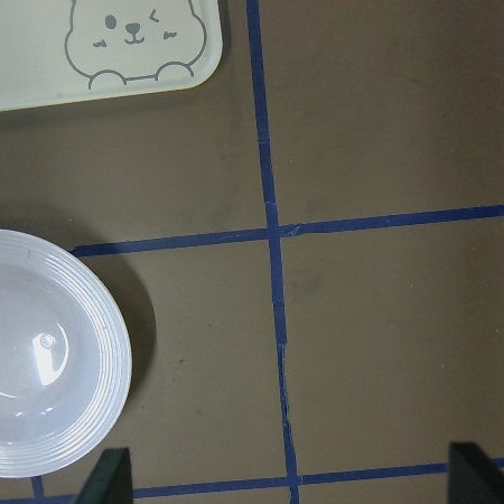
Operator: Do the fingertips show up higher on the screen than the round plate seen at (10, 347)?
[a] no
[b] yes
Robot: a
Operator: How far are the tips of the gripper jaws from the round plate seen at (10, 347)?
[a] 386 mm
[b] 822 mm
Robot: a
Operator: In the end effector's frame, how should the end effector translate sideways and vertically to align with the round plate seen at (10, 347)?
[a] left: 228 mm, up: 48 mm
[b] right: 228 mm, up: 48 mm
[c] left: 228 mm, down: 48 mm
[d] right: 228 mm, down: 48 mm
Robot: c
